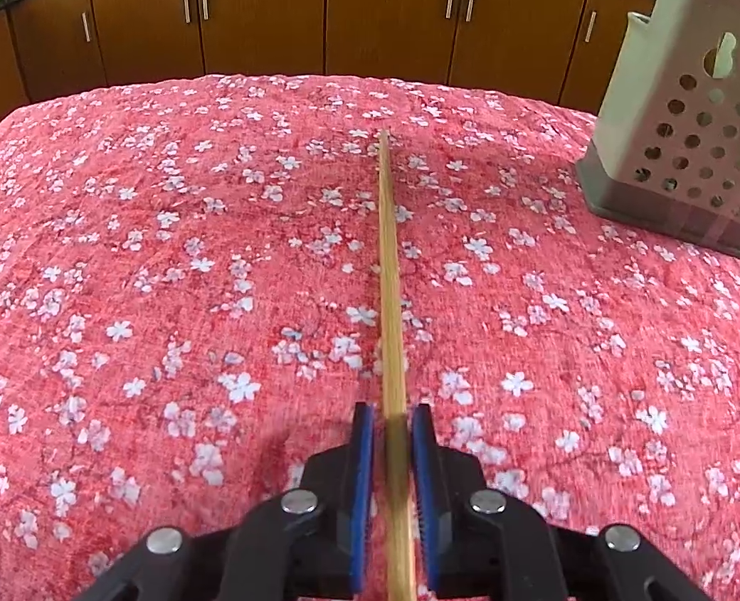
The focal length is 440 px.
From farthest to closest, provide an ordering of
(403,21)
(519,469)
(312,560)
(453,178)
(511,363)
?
(403,21), (453,178), (511,363), (519,469), (312,560)

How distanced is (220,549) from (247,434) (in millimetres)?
53

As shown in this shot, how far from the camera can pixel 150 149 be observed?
223 millimetres

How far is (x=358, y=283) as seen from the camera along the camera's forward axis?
163 mm

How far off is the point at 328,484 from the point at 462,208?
14.8 cm

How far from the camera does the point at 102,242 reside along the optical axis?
172mm

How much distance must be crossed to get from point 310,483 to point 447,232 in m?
0.13

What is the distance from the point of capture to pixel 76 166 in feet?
0.70

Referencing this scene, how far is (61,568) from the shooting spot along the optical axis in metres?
0.09

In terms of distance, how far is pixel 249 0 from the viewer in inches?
38.28

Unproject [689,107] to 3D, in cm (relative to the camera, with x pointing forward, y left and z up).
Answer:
(14.6, -14.4, 9.0)

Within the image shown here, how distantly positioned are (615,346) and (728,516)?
82 millimetres

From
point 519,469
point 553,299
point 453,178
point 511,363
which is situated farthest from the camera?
point 453,178

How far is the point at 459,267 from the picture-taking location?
17.1 cm

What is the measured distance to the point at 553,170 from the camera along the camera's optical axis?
0.743ft

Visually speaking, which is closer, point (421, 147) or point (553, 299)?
point (553, 299)

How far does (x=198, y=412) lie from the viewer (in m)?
0.12

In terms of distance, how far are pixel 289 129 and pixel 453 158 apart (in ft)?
0.31

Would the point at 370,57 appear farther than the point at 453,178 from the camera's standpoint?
Yes

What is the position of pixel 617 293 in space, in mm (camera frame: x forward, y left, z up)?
(167, -106, 4)

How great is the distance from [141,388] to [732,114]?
0.888 feet

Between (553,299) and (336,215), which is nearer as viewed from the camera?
(553,299)

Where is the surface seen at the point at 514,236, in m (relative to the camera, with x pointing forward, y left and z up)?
(0.187, -0.064, 0.029)
